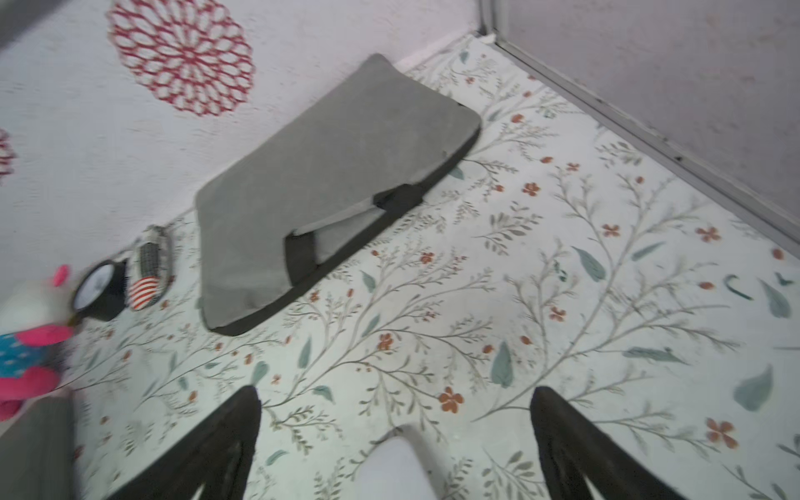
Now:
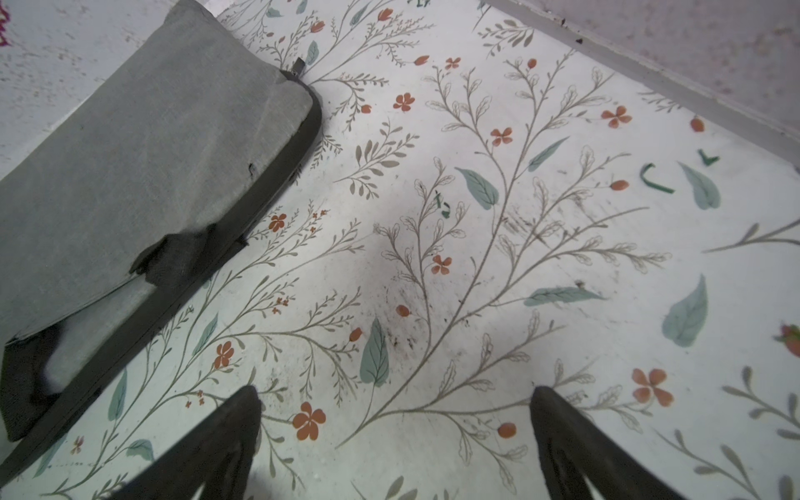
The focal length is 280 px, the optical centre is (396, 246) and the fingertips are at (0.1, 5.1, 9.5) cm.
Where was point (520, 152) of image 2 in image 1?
[625, 245]
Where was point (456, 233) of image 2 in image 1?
[570, 294]
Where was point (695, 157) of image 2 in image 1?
[773, 277]
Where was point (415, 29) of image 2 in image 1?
[542, 135]
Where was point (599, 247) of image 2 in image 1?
[686, 327]
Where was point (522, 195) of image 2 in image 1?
[626, 277]
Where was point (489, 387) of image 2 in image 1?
[591, 406]
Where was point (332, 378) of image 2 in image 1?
[469, 375]
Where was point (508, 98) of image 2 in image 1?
[618, 202]
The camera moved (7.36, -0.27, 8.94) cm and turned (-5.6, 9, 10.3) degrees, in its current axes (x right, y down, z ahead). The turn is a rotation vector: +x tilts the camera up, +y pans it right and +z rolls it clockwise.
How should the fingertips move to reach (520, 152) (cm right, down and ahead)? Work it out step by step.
Same point in image 1: (625, 245)
Lens distortion: small
Without the rotation = (625, 245) rotated by (5.6, -9, -10.3) degrees = (556, 186)
Shift in x = 556 − 520 = 36 px
Pixels from centre = 556 − 396 = 160 px
Depth = (focal length × move right − pixels from centre × move ahead) / shift = (280 × 7.36 − 160 × 8.94) / 36 = (2060.8 − 1430.4) / 36 = 630.4 / 36 = 17.5 cm
Right of the camera ≈ 7.8 cm
Down from the camera ≈ -5.5 cm
From the fingertips = (right, down, depth) − fingertips = (7.8, -5.5, 17.5) − (0.1, 5.1, 9.5) = (7.7, -10.6, 8.0) cm
Between the fingers? no
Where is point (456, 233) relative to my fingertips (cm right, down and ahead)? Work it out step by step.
Same point in image 1: (570, 294)
Lens distortion: small
Without the rotation = (570, 294) rotated by (5.6, -9, -10.3) degrees = (516, 238)
Shift in x = 516 − 456 = 60 px
Pixels from centre = 516 − 396 = 120 px
Depth = (focal length × move right − pixels from centre × move ahead) / shift = (280 × 7.36 − 120 × 8.94) / 60 = (2060.8 − 1072.8) / 60 = 988 / 60 = 16.5 cm
Right of the camera = (x − centre x) × depth / focal length = (456 − 396) × 16.5 / 280 = 3.5 cm
Down from the camera = (y − centre y) × depth / focal length = (233 − 246) × 16.5 / 280 = -0.8 cm
From the fingertips = (right, down, depth) − fingertips = (3.5, -0.8, 16.5) − (0.1, 5.1, 9.5) = (3.4, -5.9, 7.0) cm
Between the fingers? no
